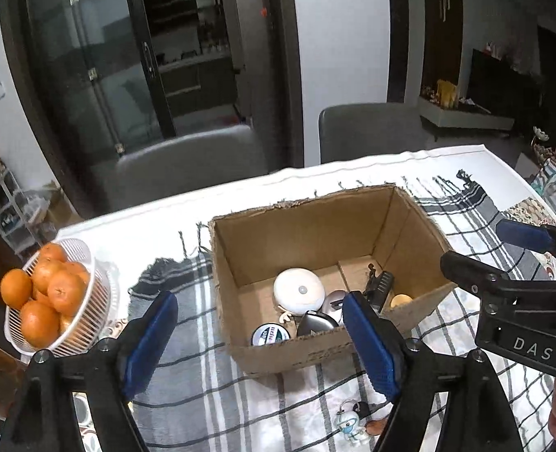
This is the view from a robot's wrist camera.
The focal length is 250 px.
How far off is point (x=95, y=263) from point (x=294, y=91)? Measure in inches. 49.1 inches
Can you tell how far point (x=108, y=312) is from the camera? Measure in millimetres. 340 millimetres
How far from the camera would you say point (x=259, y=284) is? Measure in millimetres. 360 millimetres
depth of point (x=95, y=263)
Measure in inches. 12.8 inches
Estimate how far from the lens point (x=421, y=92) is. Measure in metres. 2.144 metres
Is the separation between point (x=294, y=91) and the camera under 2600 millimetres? yes
